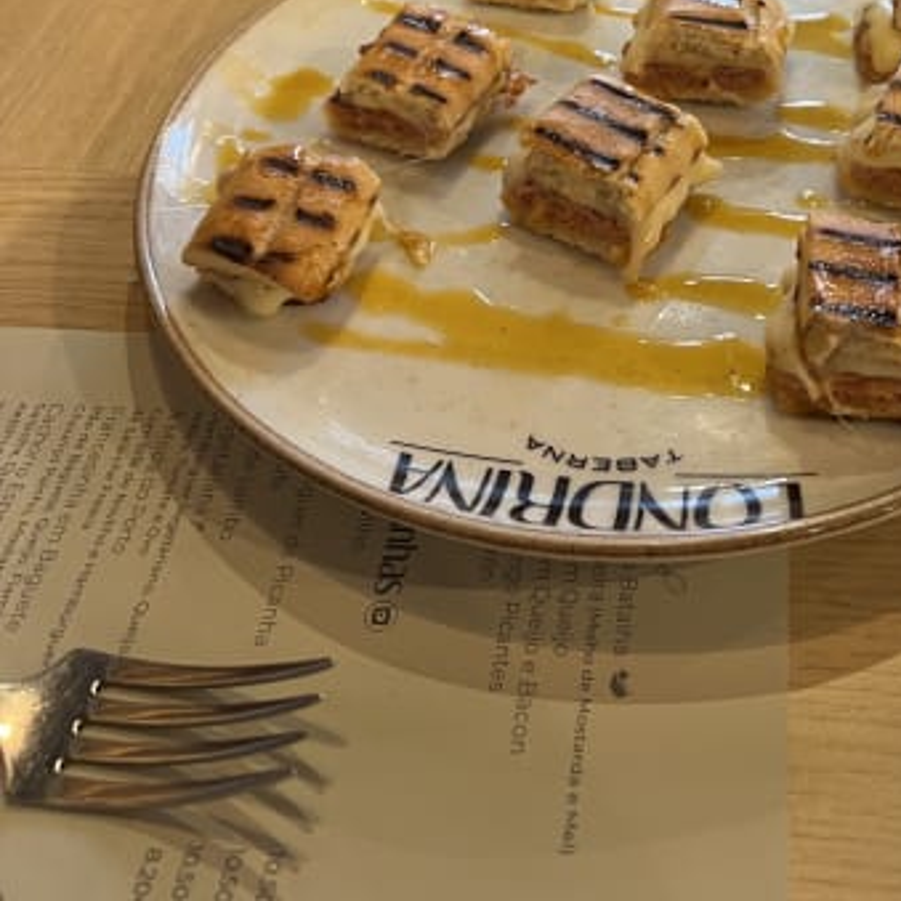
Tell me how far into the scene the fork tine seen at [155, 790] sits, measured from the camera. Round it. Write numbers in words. thirty-six centimetres
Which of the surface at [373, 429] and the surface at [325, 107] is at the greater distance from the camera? the surface at [325, 107]
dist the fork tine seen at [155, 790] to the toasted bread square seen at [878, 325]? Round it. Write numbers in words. nineteen centimetres
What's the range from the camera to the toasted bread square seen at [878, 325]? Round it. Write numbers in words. forty centimetres
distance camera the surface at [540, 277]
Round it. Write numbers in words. forty-five centimetres
